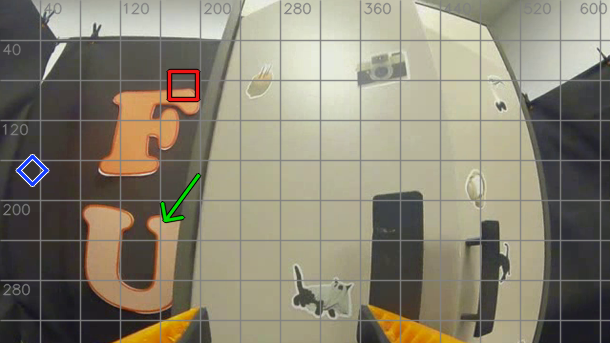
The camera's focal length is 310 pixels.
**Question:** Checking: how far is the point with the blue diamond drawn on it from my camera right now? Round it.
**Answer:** 63 cm

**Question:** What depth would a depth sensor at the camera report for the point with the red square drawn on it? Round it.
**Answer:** 83 cm

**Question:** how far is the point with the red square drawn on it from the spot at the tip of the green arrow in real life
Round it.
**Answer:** 45 cm

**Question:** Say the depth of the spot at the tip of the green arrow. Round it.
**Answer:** 76 cm

